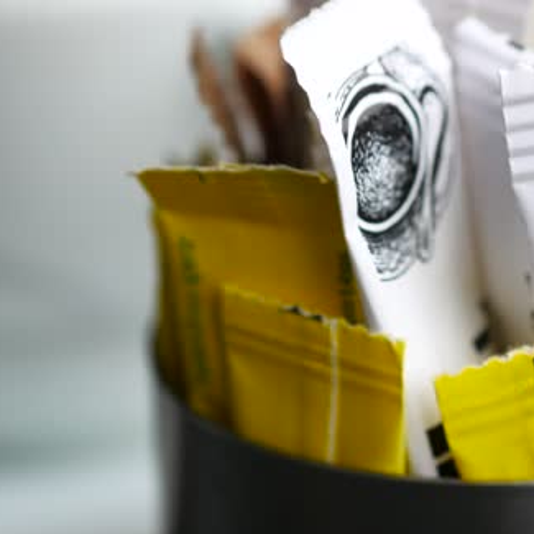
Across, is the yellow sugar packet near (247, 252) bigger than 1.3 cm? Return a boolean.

true

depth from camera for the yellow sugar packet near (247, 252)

around 25.3 cm

